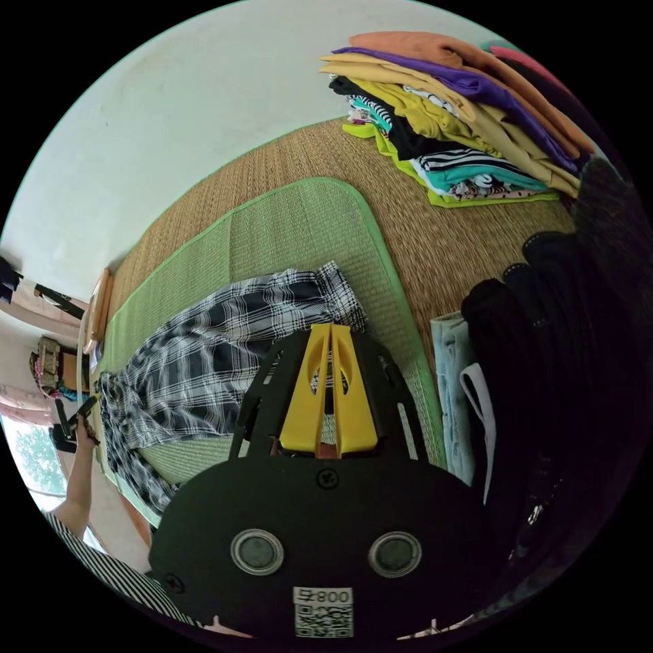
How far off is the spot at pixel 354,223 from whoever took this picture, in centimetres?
22.2
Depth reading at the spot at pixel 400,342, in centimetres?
18.3
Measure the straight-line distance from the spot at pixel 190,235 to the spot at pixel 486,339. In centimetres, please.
51.7
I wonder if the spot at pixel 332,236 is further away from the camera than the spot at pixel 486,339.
yes
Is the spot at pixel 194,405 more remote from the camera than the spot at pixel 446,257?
yes
